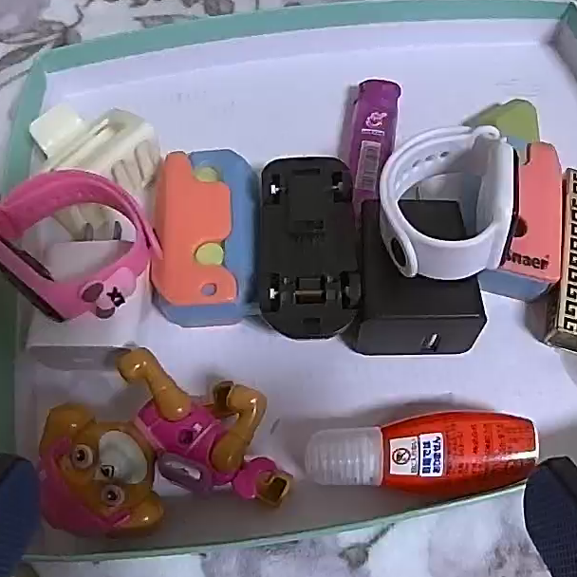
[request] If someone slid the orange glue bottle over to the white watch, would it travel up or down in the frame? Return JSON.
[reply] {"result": "up"}
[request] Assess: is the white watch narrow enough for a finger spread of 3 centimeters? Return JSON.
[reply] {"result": false}
